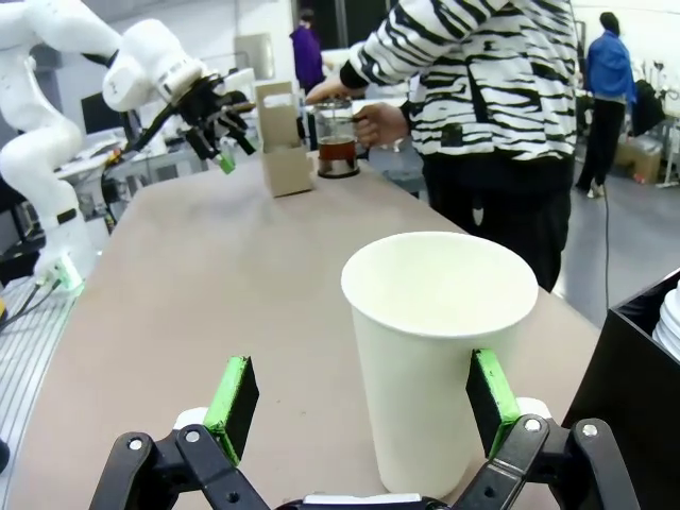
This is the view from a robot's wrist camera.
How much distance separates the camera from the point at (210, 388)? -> 33.4 centimetres
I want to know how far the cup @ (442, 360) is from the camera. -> 14.2 centimetres
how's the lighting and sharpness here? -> It's brightly lit with the cup fairly clear, though the background is a bit soft.
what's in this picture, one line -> A gripper's green-tipped fingers are around a white paper cup on a table, while a person in a zebra-striped top handles a glass press of reddish-brown liquid at the far end.
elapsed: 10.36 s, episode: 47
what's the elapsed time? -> 10.36 s
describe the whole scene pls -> It's a lab-like room with a long beige-topped table, a white paper cup in front of the gripper and a black box holding white items on the right. A white robot arm reaches in from the left near a cardboard box, and someone in a zebra-striped top holds a glass press with dark liquid. Two other people stand in the background, one in purple and one in blue.
